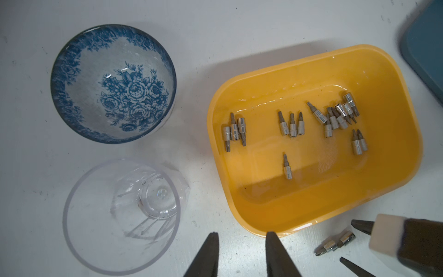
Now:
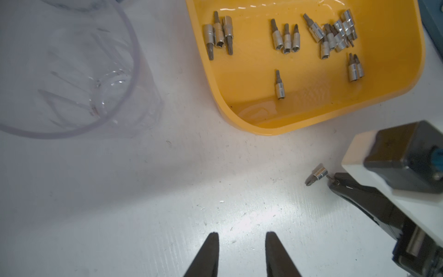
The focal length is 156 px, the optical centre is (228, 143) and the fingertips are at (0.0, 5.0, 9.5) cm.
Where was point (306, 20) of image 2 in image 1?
[310, 107]
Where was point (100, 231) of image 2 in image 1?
out of view
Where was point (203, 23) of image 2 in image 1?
[222, 123]
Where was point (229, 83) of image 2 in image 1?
[243, 170]
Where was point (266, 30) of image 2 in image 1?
[274, 120]
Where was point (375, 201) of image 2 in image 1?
out of view
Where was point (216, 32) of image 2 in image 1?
[232, 131]
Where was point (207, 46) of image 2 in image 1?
[225, 143]
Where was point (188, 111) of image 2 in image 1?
[209, 195]
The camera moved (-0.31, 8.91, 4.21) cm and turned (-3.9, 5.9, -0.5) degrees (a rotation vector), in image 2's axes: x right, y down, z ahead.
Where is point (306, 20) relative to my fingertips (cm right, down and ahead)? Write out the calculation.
Same point in image 1: (310, 107)
Lens distortion: small
With the camera's turn undone = (310, 107) rotated by (3.9, -5.9, 0.5) degrees = (292, 98)
Disparity in y = 98 - 20 = 78 px
Pixels from centre = 98 - 143 = -45 px
Depth = (focal length * move down - pixels from centre * move ahead) / disparity = (156 * 8.91 - (-45) * 4.21) / 78 = (1389.96 - (-189.45)) / 78 = 1579.41 / 78 = 20.2 cm
Right of the camera ~ 10.1 cm
Down from the camera ~ -15.0 cm
Offset = (right, down, depth) - fingertips = (10.1, -15.0, 20.2) - (0.0, 5.0, 9.5) = (10.1, -20.0, 10.7) cm
Between the fingers? no
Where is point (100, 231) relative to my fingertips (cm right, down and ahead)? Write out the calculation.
Same point in image 1: out of view, so can't triangulate
Depth ~ 16.0 cm
Right of the camera ~ -13.3 cm
Down from the camera ~ 8.5 cm
Offset = (right, down, depth) - fingertips = (-13.3, 8.5, 16.0) - (0.0, 5.0, 9.5) = (-13.3, 3.5, 6.5) cm
Between the fingers? no
